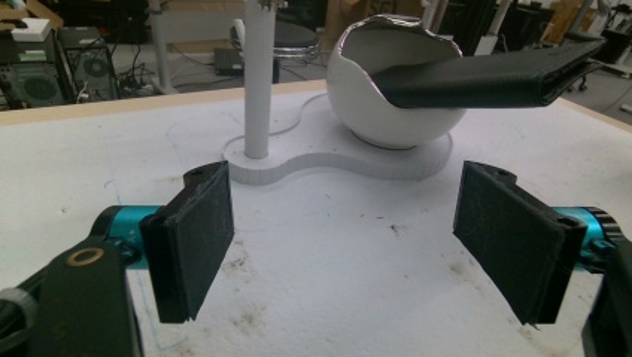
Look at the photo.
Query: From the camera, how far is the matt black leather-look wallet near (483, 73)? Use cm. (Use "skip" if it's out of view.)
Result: 21.1 cm
